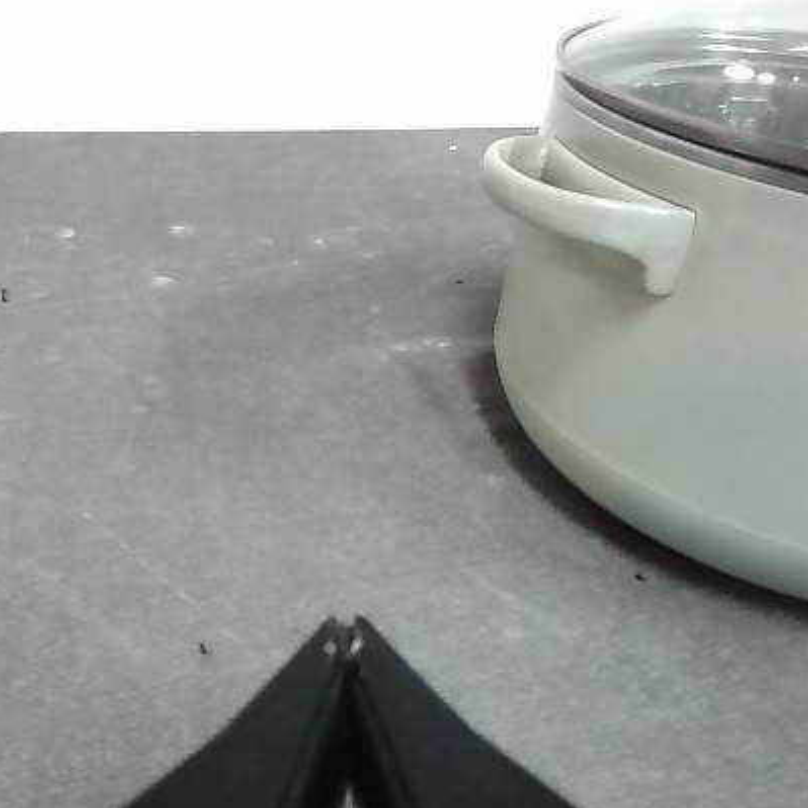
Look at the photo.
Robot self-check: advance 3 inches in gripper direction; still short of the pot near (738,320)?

yes

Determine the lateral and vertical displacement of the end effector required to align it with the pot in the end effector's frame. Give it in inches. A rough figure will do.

Getting the TCP in line with the pot takes 4 inches to the right and 1 inch up.

